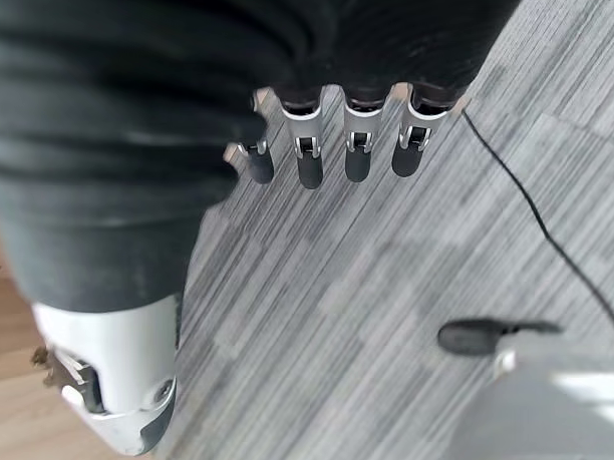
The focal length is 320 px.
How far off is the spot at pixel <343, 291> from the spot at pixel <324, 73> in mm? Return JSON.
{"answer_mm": 582}
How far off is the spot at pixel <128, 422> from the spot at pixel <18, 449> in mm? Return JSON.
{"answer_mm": 696}
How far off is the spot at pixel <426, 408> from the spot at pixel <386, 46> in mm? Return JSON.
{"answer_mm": 637}
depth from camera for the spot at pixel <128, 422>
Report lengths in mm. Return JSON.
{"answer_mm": 83}
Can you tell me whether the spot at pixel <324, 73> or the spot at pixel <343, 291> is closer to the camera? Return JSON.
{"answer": "spot at pixel <324, 73>"}
